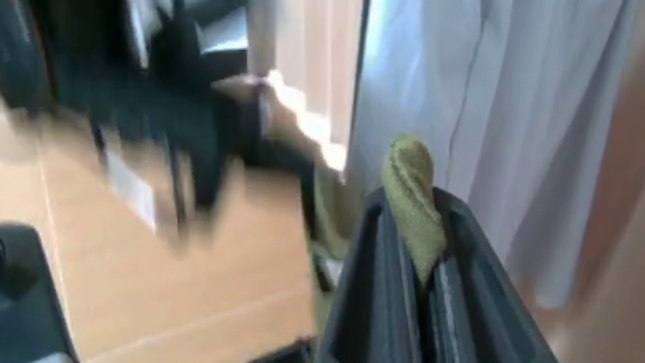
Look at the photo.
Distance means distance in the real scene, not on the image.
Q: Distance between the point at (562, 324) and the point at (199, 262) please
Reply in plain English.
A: My estimate is 75.4 cm.
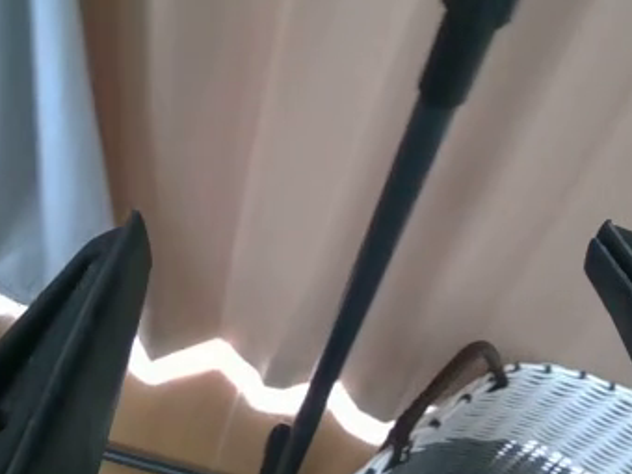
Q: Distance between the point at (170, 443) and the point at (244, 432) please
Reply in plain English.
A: My estimate is 10.5 cm.
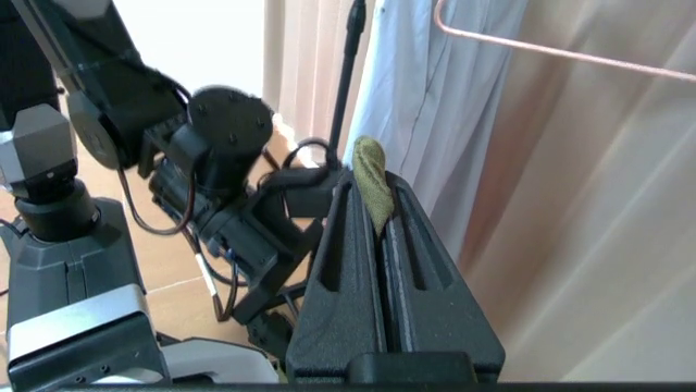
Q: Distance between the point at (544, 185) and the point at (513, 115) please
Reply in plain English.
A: My estimate is 12.9 cm.
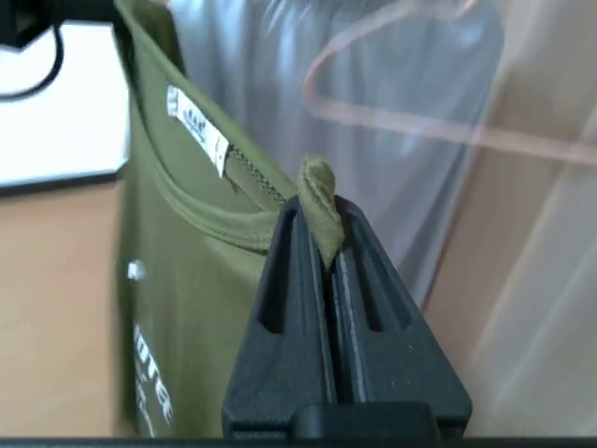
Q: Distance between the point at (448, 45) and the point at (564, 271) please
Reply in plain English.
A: My estimate is 31.3 cm.
